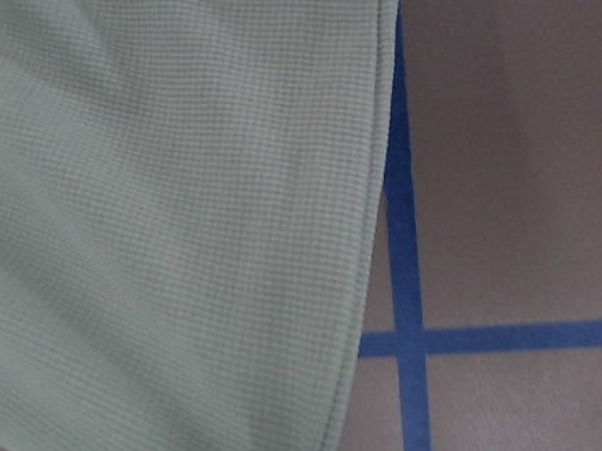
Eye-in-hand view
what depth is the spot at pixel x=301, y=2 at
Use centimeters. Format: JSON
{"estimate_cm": 19.1}
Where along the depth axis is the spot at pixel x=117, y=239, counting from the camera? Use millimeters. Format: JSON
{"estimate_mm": 197}
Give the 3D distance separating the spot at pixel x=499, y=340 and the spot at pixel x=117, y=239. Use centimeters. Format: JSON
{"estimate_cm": 13.7}
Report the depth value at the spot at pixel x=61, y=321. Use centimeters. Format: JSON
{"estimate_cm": 19.8}
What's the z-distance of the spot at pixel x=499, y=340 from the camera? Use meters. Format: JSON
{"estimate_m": 0.231}
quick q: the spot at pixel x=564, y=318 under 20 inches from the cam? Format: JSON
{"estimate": true}
